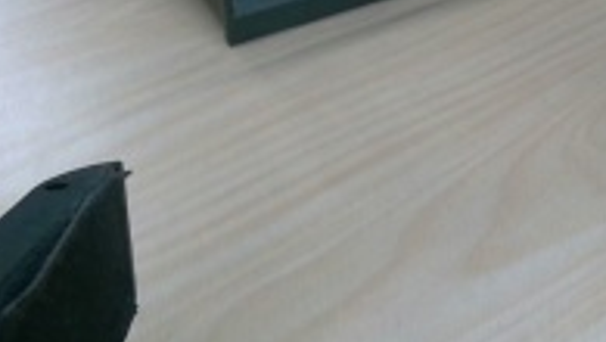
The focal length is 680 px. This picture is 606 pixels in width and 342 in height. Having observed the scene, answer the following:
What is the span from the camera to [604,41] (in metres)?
0.269

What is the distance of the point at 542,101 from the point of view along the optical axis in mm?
241

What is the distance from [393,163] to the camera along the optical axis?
21.9 centimetres

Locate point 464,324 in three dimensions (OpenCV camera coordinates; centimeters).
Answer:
(4.2, 3.9, 17.3)

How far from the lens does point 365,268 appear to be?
0.187 meters

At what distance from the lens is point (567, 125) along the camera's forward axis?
9.09 inches

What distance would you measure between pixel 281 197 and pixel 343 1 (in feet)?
0.382

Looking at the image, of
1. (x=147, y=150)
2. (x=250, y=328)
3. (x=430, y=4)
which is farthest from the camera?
(x=430, y=4)

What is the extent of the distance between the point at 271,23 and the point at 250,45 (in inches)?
0.52

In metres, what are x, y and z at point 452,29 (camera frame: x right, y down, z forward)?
(0.062, -0.059, 0.278)

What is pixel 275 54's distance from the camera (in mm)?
267

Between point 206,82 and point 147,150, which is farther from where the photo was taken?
point 206,82

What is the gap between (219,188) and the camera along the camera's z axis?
0.694 feet

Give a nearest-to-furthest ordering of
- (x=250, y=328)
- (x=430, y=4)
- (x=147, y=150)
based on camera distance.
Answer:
(x=250, y=328)
(x=147, y=150)
(x=430, y=4)

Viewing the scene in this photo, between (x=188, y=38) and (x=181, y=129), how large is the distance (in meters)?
0.059

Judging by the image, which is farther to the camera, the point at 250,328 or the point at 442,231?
the point at 442,231

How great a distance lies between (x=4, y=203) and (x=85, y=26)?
4.16 inches

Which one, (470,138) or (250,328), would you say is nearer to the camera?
(250,328)

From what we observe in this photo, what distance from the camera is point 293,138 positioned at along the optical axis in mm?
228

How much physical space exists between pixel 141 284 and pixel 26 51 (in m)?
0.133

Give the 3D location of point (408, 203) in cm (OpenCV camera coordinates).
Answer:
(3.2, 1.0, 20.5)

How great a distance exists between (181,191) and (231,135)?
30mm

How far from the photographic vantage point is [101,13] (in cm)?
29.5
